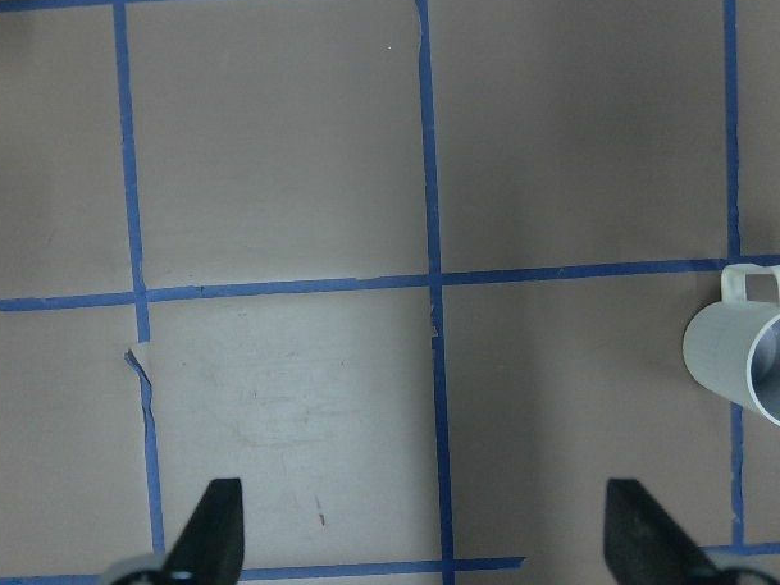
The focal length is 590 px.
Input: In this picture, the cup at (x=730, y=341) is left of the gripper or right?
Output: Right
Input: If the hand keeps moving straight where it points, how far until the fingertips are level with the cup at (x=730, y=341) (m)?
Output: Approximately 0.253 m
